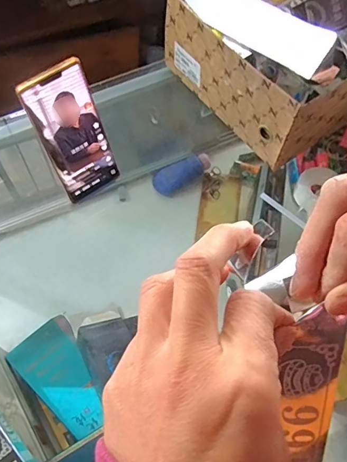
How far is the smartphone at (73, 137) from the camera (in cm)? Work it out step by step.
Opposite edges: (44, 71), (103, 186)
Real size across the line of sight ≈ 14.9 cm
Size in pixels = √((103 − 44)² + (186 − 71)²) = 129 px
Focal length ≈ 410 px
Depth = focal length × real size / size in pixels = 410 × 14.9 / 129 = 47.4 cm
